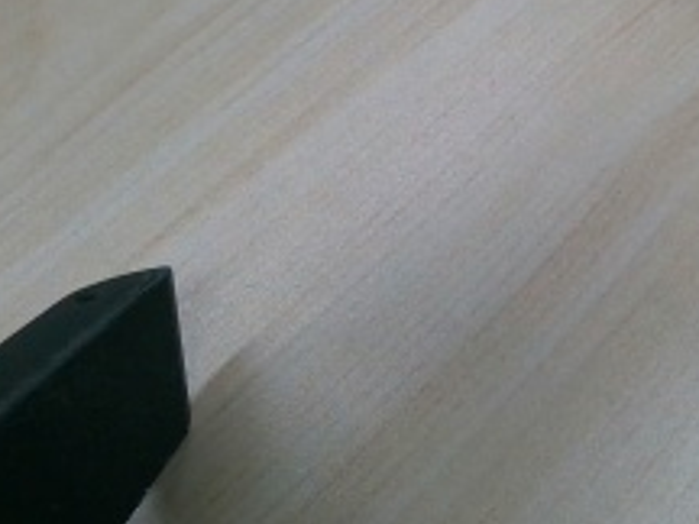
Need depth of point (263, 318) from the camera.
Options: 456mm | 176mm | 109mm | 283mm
109mm
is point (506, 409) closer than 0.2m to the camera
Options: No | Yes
Yes
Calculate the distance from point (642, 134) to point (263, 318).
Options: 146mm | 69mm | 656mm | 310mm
69mm
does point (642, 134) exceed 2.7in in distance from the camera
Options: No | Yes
Yes
